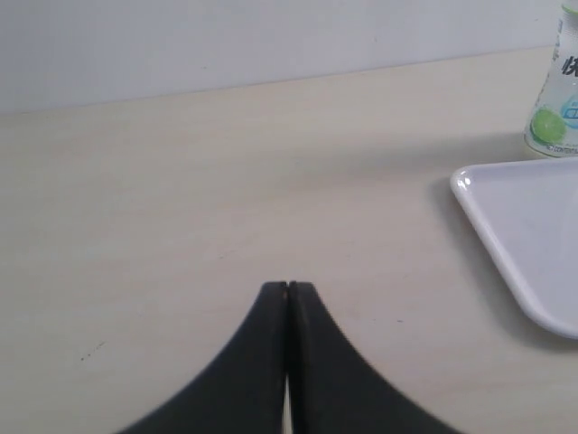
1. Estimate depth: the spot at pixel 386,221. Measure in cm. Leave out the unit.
39.0
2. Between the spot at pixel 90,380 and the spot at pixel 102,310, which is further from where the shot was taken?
spot at pixel 102,310
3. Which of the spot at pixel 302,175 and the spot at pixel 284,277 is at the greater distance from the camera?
spot at pixel 302,175
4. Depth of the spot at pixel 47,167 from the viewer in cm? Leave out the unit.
50.9
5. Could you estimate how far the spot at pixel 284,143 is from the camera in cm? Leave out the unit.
51.1
